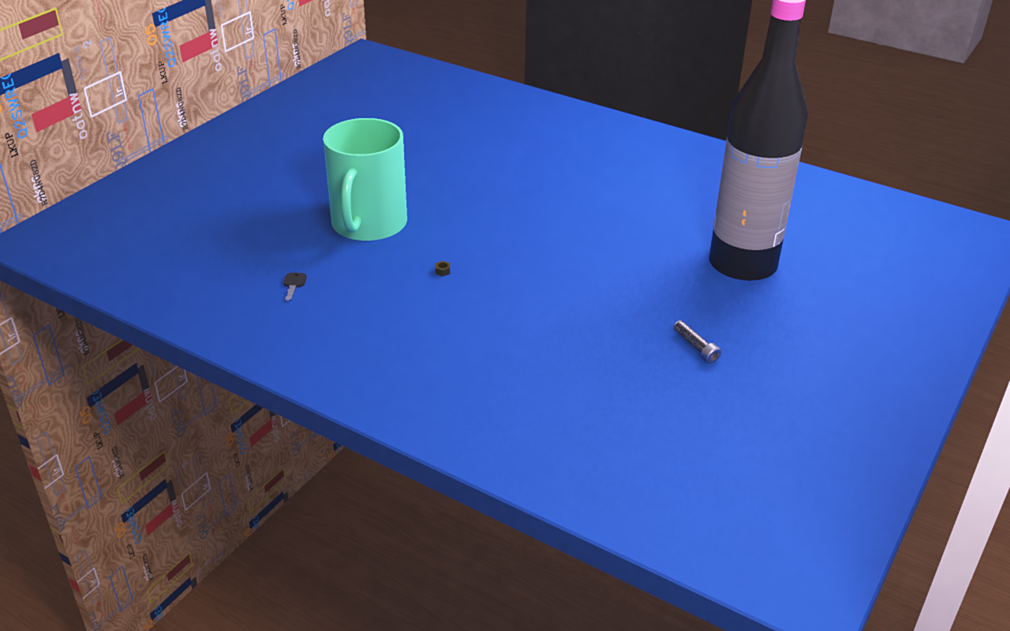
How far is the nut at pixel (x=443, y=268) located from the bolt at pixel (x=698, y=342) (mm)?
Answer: 288 mm
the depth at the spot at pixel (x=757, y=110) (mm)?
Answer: 1069 mm
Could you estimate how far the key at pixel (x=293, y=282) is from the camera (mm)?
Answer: 1160 mm
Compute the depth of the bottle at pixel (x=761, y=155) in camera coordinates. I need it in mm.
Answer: 1088 mm
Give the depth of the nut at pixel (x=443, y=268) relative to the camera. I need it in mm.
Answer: 1175 mm
